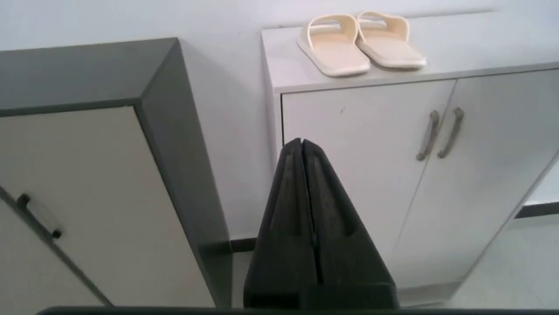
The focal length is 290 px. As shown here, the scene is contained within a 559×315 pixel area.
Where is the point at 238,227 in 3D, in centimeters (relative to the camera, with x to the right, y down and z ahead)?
(-12.0, 18.8, 82.1)

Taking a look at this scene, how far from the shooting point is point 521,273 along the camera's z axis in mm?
646

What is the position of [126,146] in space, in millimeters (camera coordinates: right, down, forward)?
(-178, -17, 329)

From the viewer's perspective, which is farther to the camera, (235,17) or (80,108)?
(235,17)

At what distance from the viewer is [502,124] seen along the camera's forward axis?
373mm

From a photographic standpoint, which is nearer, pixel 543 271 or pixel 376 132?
pixel 376 132

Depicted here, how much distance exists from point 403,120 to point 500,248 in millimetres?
570

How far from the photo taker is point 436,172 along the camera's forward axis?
425 mm

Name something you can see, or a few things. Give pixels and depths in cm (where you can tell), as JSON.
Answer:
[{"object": "dark grey cabinet", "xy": [87, 74]}, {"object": "white cabinet", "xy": [367, 150], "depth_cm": 38.3}]

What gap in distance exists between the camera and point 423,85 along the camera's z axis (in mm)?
327

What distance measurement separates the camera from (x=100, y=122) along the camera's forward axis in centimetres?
30.7

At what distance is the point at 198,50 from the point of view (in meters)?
0.50

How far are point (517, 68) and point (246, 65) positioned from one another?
0.39 meters

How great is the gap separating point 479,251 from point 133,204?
667 mm

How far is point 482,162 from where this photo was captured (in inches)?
16.47

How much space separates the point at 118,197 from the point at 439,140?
436 millimetres

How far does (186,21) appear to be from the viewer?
1.558ft
